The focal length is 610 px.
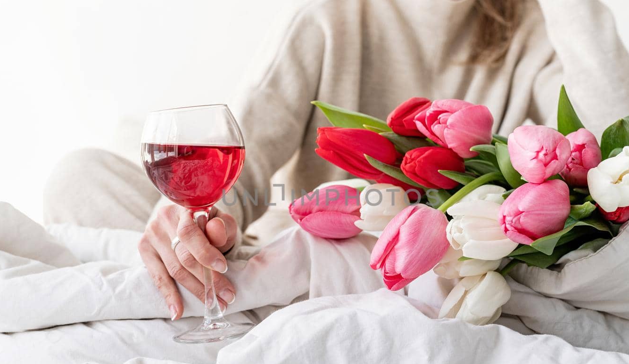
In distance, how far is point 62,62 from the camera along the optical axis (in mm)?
3120

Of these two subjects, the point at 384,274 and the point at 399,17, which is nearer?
the point at 384,274

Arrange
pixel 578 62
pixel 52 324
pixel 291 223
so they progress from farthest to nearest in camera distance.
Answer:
pixel 291 223
pixel 578 62
pixel 52 324

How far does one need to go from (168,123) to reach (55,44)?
278 centimetres

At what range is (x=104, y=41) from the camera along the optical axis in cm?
304

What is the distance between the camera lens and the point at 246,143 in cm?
136

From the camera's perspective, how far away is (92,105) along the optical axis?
3.11 metres

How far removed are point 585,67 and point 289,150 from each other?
0.69 metres

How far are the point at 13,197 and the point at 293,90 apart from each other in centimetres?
227

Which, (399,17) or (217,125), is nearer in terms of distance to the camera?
(217,125)

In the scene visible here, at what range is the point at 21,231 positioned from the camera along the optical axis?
0.83 m

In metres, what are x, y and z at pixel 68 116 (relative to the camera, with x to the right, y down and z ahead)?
(-1.26, -0.34, 3.15)

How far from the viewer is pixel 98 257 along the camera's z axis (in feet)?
3.36

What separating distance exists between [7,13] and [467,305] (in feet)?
10.7

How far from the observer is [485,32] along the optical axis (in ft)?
5.47

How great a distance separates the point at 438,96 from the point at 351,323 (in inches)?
51.1

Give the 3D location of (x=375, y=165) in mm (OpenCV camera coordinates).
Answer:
(65, -18, 646)

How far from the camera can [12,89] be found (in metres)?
3.19

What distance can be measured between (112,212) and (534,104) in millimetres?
1147

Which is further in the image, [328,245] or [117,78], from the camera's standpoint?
[117,78]

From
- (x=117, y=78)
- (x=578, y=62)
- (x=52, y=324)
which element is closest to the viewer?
(x=52, y=324)

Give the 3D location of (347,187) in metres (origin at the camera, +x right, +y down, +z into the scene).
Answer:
(0.04, 0.01, 0.70)

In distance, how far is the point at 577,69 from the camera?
1.29m
